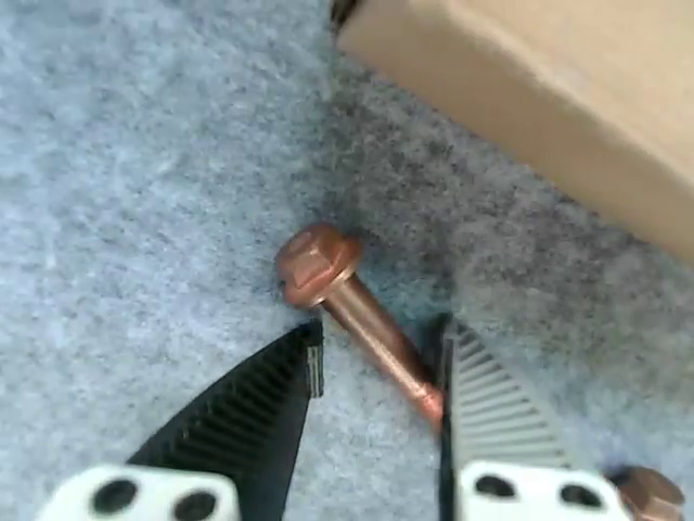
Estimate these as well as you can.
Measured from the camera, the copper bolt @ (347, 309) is 0.108m away.
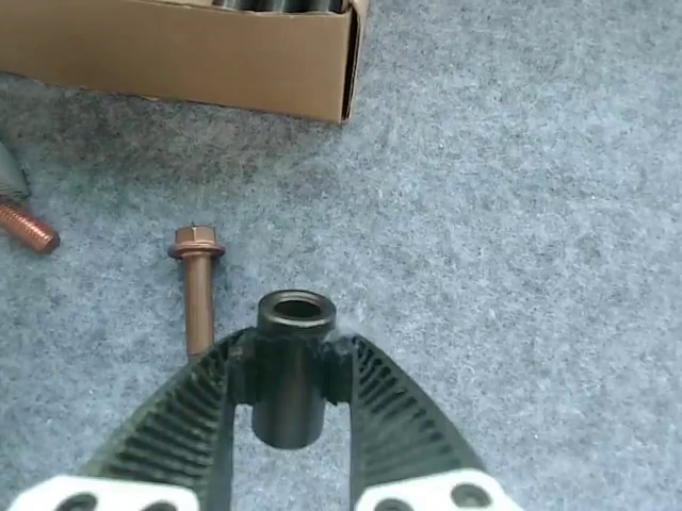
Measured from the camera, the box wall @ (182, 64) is 0.174m away.
